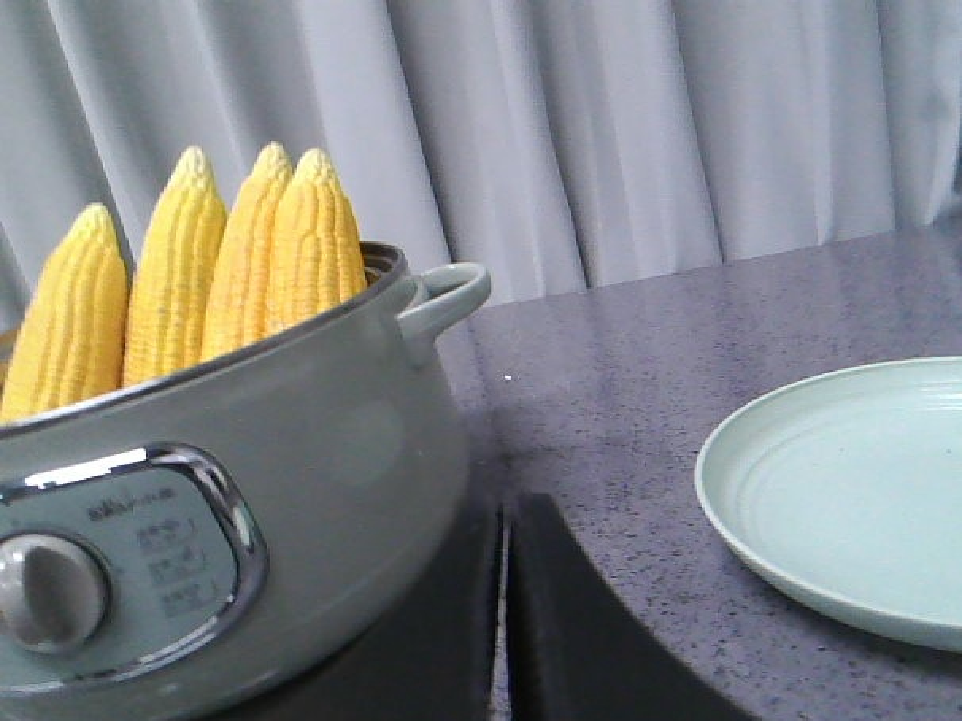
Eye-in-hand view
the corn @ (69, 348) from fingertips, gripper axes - 20.6 cm to the left, 6.1 cm down, 25.8 cm forward.
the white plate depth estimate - 33.8 cm.
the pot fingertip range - 16.7 cm.
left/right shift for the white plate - 15.3 cm to the right.
